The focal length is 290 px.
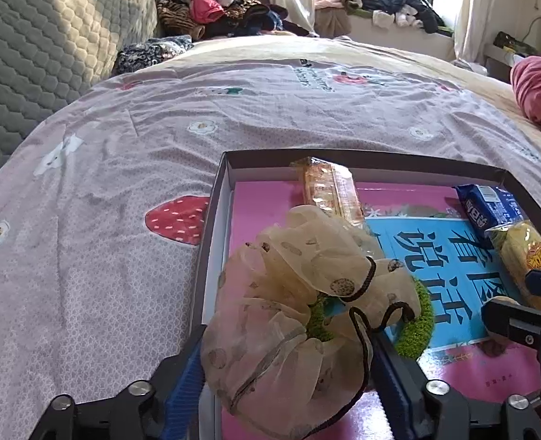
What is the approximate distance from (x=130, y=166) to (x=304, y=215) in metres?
0.236

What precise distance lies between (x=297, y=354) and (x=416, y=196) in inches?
8.28

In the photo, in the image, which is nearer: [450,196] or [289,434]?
[289,434]

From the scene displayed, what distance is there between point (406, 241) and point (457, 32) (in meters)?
2.919

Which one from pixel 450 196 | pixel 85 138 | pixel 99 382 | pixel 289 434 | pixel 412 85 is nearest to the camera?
pixel 289 434

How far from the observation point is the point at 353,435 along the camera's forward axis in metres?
0.108

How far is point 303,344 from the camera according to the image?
3.58 inches

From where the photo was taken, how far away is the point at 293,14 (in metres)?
1.748

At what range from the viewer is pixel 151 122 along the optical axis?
0.359m

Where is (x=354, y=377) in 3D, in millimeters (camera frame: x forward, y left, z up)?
(90, -30, -56)

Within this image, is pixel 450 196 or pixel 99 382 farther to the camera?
pixel 450 196

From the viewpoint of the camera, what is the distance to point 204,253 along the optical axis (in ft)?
0.543

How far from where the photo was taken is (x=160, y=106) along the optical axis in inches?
15.73

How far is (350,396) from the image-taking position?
8.7 cm

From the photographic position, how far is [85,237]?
209 mm

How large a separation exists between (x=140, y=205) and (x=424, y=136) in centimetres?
33.6

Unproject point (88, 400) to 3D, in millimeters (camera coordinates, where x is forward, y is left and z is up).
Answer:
(115, 105, -95)

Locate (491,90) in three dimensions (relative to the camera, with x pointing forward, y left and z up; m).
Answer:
(0.768, -0.799, 0.517)

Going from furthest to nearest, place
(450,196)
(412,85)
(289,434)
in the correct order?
1. (412,85)
2. (450,196)
3. (289,434)

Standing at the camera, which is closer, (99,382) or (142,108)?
(99,382)

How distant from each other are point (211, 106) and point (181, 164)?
14.7cm

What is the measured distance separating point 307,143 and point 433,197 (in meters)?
0.136

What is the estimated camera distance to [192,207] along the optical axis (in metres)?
0.236
